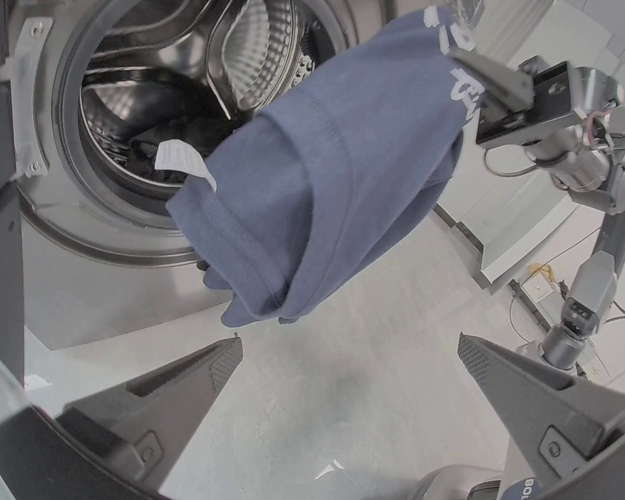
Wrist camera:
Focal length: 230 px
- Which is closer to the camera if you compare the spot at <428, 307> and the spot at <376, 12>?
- the spot at <376, 12>
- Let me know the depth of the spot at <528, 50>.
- ~110.8 cm
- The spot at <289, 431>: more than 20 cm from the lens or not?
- yes
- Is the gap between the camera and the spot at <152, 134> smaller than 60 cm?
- yes
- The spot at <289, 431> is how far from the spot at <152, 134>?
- ~64.6 cm
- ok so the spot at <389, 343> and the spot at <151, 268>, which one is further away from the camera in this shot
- the spot at <389, 343>
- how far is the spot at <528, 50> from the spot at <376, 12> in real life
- ~275.5 cm
